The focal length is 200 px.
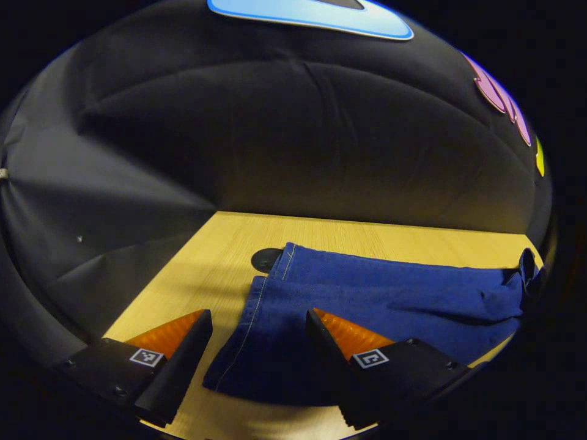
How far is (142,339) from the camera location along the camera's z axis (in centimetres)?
6.6

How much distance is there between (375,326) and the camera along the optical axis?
0.699 ft

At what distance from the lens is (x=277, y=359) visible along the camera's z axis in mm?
161

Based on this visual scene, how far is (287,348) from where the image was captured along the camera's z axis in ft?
0.583

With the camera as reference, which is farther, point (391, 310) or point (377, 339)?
point (391, 310)

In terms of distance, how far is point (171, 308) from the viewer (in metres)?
0.216

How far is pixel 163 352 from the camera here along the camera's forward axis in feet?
0.200

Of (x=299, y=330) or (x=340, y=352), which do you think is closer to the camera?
(x=340, y=352)

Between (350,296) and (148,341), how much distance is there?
0.265 meters

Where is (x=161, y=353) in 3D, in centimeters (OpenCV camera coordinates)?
(-6.1, 7.6, 5.7)

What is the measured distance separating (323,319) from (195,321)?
0.303ft

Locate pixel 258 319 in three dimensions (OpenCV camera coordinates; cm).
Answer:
(-4.0, 14.6, 21.8)

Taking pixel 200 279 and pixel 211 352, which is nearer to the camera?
pixel 211 352

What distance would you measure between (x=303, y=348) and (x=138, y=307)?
0.251m

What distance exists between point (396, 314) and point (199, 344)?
26.4 cm

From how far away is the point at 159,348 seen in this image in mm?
63

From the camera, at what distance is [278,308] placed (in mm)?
237

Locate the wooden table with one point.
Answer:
(361, 234)
